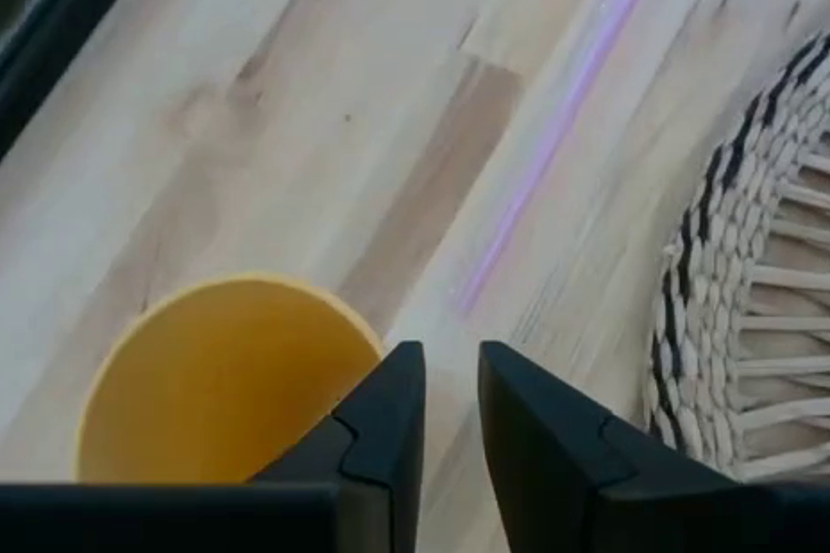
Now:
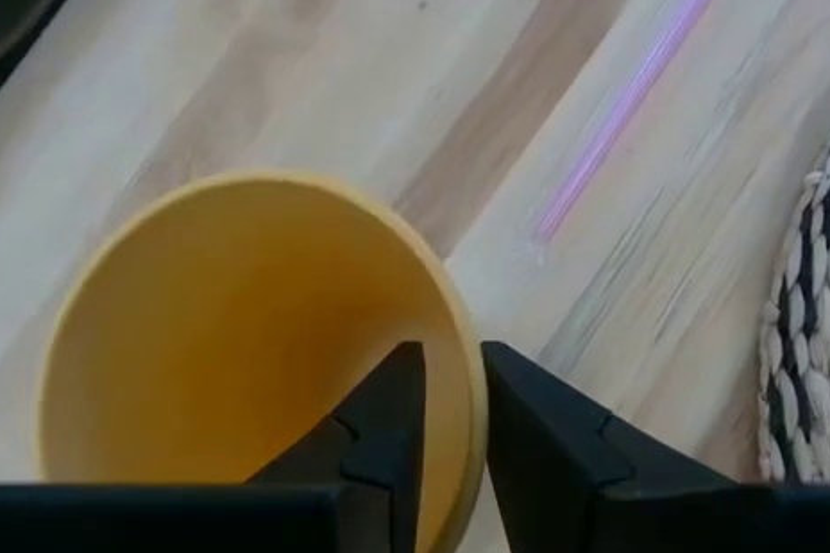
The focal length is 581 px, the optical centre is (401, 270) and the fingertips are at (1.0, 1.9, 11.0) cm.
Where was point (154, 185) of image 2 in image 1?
[120, 289]
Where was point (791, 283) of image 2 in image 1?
[660, 337]
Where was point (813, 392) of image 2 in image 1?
[684, 425]
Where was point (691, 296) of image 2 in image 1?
[585, 353]
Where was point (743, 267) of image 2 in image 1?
[623, 328]
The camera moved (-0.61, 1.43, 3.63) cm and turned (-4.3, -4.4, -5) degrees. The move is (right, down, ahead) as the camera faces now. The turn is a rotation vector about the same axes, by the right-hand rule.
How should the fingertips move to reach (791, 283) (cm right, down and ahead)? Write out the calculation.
In image 1: (660, 337)
Lens distortion: small
With the camera's turn undone = (660, 337) rotated by (4.3, 4.4, 5) degrees = (708, 320)
Shift in x = 708 - 791 = -83 px
Pixels from centre = 708 - 401 = 307 px
Depth = (focal length * move right - pixels from centre * move ahead) / shift = (581 * (-0.61) - 307 * 3.63) / (-83) = (-354.41 - 1114.41) / (-83) = -1468.82 / (-83) = 17.7 cm
Right of the camera ~ 12.1 cm
Down from the camera ~ 0.4 cm
Offset = (right, down, depth) - fingertips = (12.1, 0.4, 17.7) - (1.0, 1.9, 11.0) = (11.1, -1.5, 6.7) cm
Would the fingertips close on that exact spot? no
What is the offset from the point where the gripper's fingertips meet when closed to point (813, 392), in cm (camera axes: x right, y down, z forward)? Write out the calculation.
In image 1: (684, 425)
Lens distortion: small
With the camera's turn undone = (684, 425) rotated by (4.3, 4.4, 5) degrees = (722, 411)
Shift in x = 722 - 813 = -91 px
Pixels from centre = 722 - 401 = 321 px
Depth = (focal length * move right - pixels from centre * move ahead) / shift = (581 * (-0.61) - 321 * 3.63) / (-91) = (-354.41 - 1165.23) / (-91) = -1519.64 / (-91) = 16.7 cm
Right of the camera ~ 12.0 cm
Down from the camera ~ 3.6 cm
Offset = (right, down, depth) - fingertips = (12.0, 3.6, 16.7) - (1.0, 1.9, 11.0) = (11.0, 1.7, 5.7) cm
Would the fingertips close on that exact spot? no
